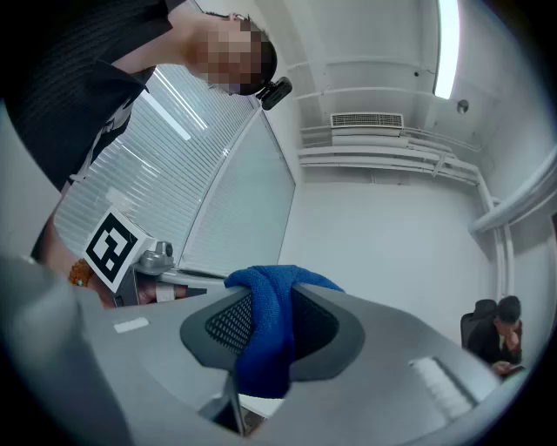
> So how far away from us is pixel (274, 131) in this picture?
Maybe 105.7 cm.
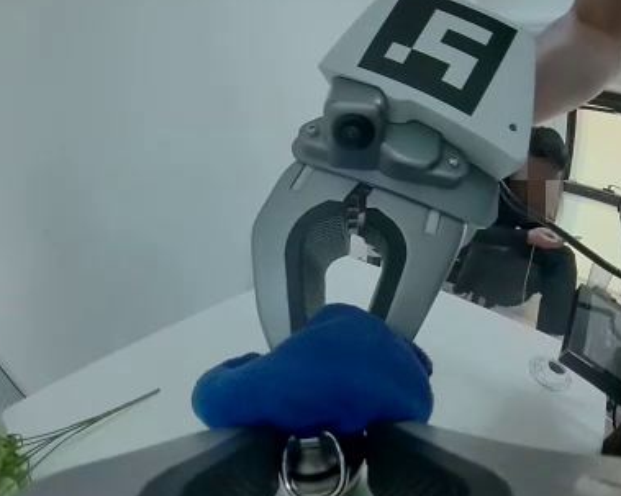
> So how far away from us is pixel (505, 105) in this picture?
Maybe 9.6 cm.
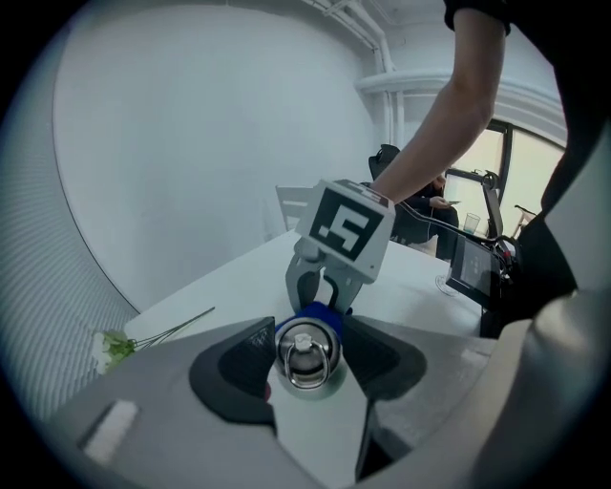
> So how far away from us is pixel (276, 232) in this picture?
Maybe 125.3 cm.
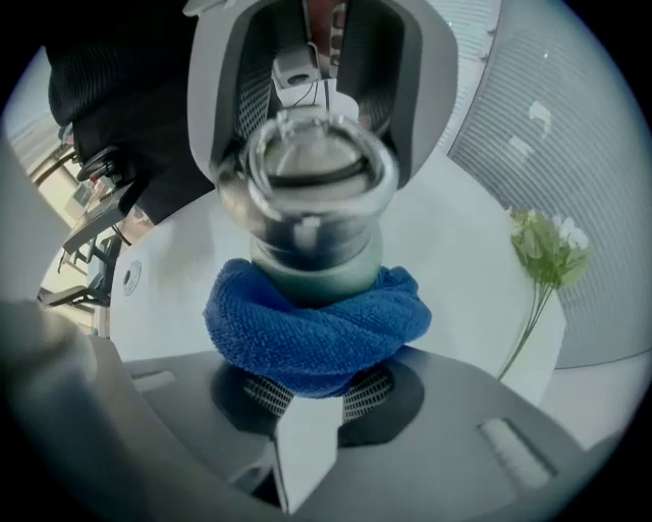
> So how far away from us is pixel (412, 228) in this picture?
Maybe 18.4 cm.
